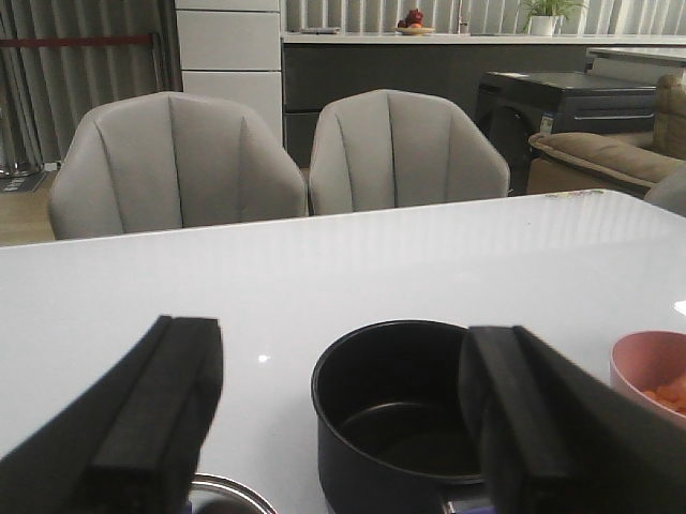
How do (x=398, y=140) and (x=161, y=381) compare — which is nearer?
(x=161, y=381)

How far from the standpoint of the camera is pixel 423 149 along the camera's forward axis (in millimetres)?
1257

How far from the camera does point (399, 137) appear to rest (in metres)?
1.262

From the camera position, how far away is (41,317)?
62.0 centimetres

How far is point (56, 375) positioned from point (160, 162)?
2.113 ft

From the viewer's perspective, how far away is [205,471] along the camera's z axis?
1.359 feet

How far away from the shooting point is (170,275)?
2.368 feet

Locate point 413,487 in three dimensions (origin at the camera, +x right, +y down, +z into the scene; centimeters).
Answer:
(4.1, 15.0, 31.2)

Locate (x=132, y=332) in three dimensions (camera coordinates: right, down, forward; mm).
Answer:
(-238, 112, 594)

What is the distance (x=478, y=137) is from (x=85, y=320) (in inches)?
36.67

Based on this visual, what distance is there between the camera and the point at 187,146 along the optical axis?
1112mm

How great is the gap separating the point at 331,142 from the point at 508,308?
0.638 m

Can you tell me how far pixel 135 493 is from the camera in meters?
0.072

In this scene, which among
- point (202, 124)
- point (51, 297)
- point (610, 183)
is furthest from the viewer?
point (610, 183)

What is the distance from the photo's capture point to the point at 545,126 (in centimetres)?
201.5

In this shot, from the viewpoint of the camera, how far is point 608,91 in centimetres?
196.6

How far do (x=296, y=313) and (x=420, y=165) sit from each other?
2.362 feet

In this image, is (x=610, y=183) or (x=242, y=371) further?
(x=610, y=183)

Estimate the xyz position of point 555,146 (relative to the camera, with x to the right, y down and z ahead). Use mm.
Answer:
(757, -312, 1889)

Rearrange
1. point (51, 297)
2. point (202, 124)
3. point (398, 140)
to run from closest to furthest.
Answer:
point (51, 297) → point (202, 124) → point (398, 140)

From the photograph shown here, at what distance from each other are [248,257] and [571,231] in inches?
21.23

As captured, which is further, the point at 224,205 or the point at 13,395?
the point at 224,205
